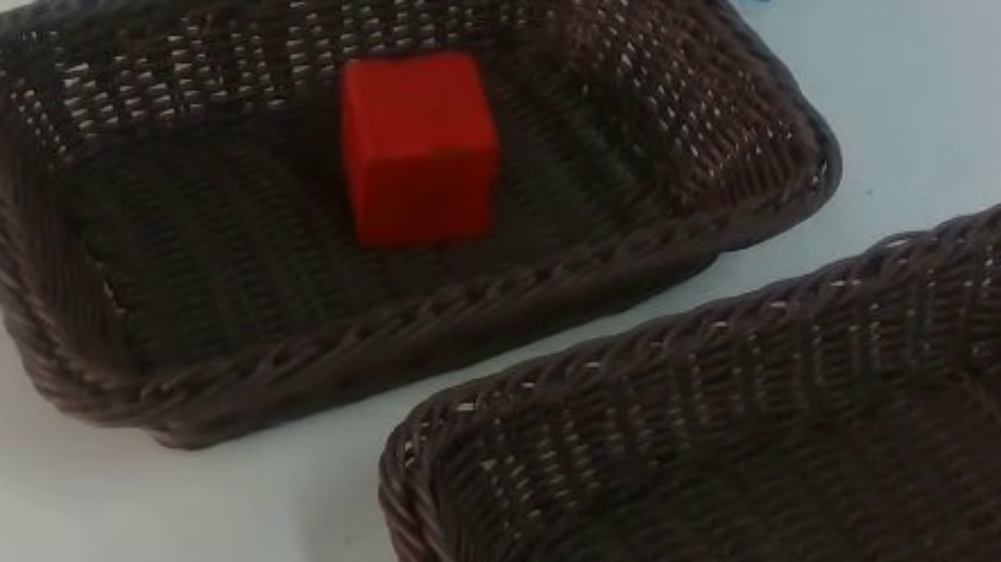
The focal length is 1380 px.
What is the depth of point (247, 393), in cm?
42.3
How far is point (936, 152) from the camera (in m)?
0.594
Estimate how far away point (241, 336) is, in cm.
49.6
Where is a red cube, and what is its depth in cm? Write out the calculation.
Pixel: (422, 146)
Edge pixels: (412, 57), (428, 242)
Apparent size = sqrt((428 - 412)^2 + (242 - 57)^2) = 186 px
Physical size: about 6.8 cm
Distance from the camera = focal length * physical size / apparent size = 1380 * 6.8 / 186 = 50.5 cm
